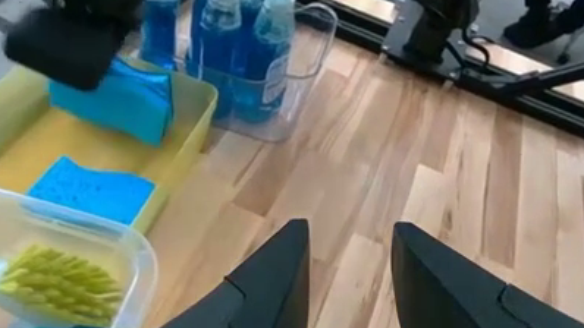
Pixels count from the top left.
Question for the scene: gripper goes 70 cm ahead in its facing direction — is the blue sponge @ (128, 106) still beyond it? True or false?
false

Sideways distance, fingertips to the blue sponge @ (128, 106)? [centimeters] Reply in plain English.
Lining my fingers up with the blue sponge @ (128, 106) takes a sideways move of 20.5 cm left.

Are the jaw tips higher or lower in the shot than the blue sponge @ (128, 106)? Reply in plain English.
The jaw tips are lower in the shot.

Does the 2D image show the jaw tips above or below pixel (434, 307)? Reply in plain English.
In the 2D image, the jaw tips are above pixel (434, 307).

